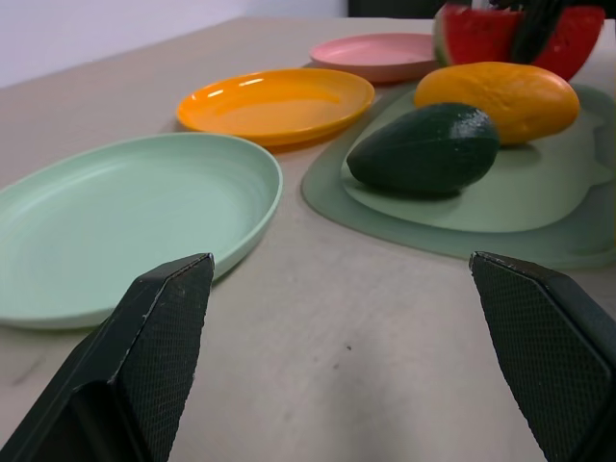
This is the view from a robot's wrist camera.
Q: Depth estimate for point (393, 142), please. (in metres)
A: In camera coordinates, point (393, 142) has a depth of 0.218 m.
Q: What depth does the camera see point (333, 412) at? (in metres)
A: Measured from the camera, point (333, 412) is 0.141 m away.
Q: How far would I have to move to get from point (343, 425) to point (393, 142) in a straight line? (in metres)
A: Point (343, 425) and point (393, 142) sit about 0.151 m from each other.
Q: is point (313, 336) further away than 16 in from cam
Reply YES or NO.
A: NO
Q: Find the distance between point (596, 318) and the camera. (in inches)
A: Point (596, 318) lies at roughly 2.5 in from the camera.
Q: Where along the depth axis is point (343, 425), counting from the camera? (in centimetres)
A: The camera sees point (343, 425) at a depth of 13.6 cm.
